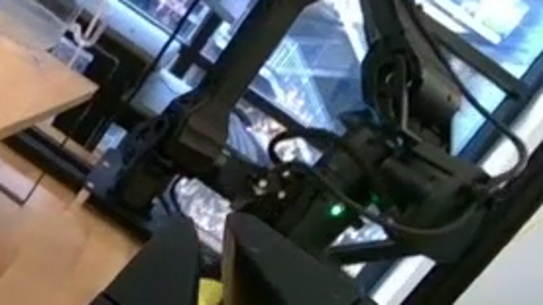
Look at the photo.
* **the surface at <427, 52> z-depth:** 62 centimeters
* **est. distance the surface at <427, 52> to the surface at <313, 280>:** 56 centimeters
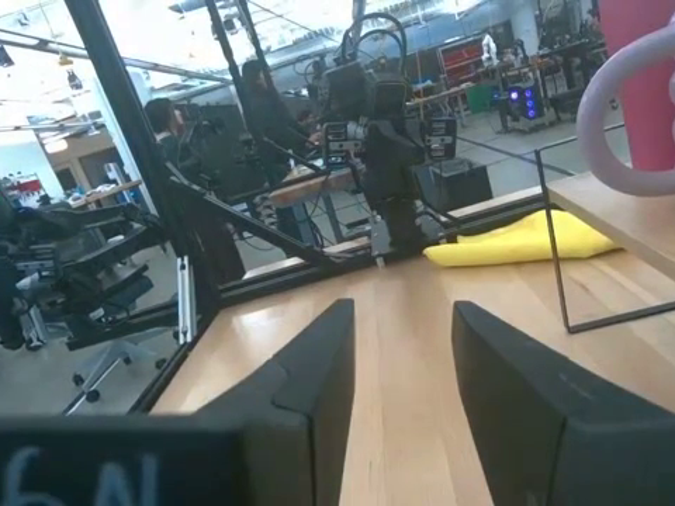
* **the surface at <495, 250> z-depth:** 60 centimeters
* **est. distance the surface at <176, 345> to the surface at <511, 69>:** 419 centimeters
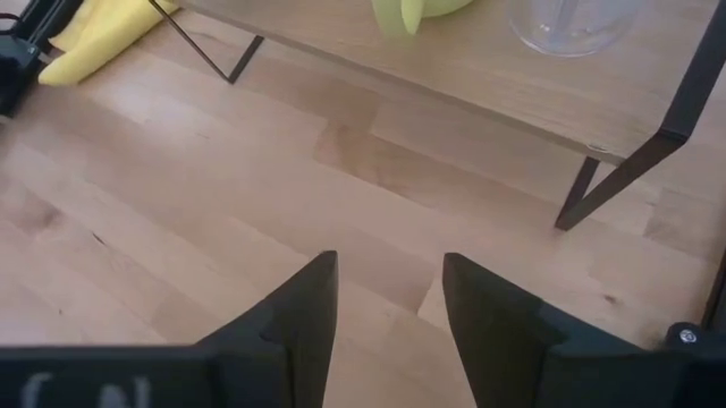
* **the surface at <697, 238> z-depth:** 29 centimeters
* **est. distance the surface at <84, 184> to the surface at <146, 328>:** 21 centimeters
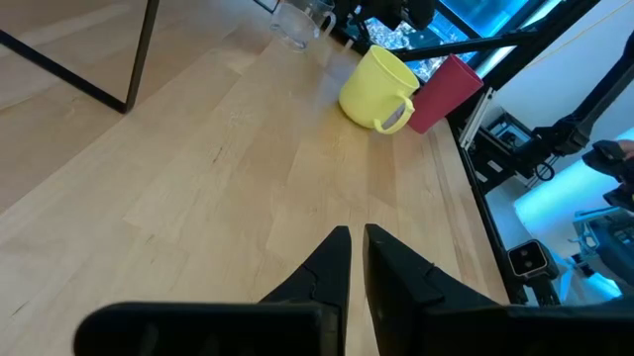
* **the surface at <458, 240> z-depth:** 45 centimeters
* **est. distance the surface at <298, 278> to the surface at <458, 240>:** 44 centimeters
